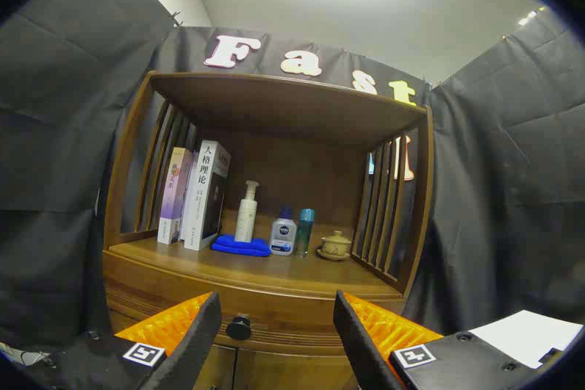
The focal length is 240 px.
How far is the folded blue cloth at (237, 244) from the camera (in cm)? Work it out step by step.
True size ≈ 13.2 cm
Endpoints: (214, 242), (270, 249)
Apparent size = sqrt((270 - 214)^2 + (249 - 242)^2) = 56 px
Depth = focal length * true size / apparent size = 240 * 13.2 / 56 = 56.6 cm
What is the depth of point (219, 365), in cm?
31.3
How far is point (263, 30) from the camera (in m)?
1.31
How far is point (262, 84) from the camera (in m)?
0.39
